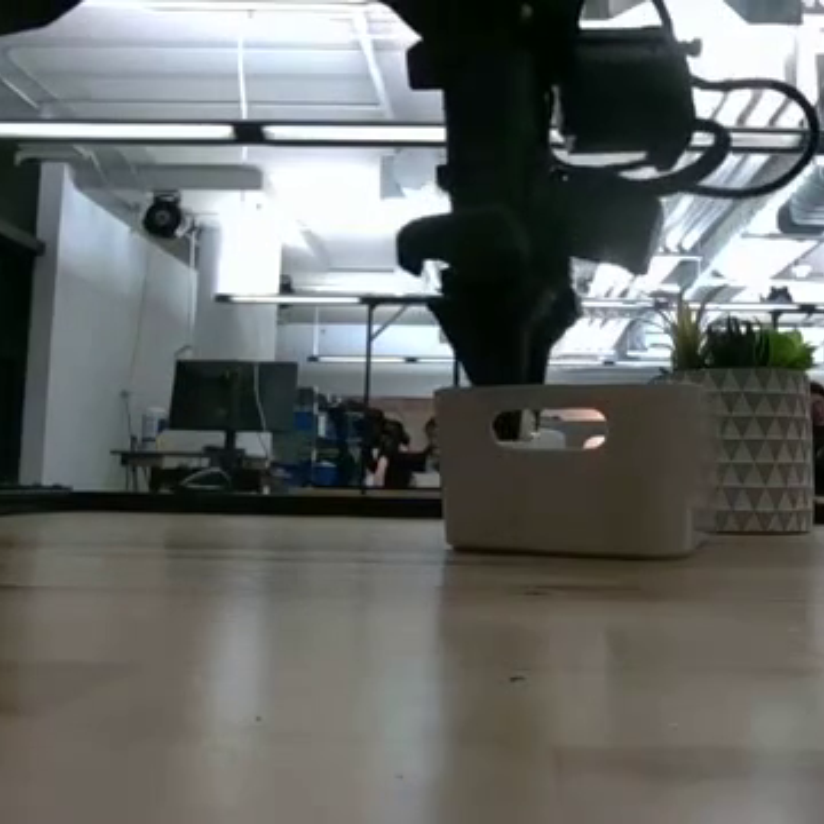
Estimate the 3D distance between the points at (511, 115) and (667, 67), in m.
0.087
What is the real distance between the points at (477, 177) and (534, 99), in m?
0.053
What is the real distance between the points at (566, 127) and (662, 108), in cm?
5.2
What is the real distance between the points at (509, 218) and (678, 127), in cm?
15.2
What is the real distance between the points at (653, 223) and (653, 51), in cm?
10.0
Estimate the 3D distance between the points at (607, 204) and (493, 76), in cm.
9.2
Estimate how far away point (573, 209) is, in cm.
37.0
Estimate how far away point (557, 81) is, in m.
0.416
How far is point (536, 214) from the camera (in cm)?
37.2
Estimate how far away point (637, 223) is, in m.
0.364
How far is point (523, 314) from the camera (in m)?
0.358
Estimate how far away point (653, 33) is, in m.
0.413
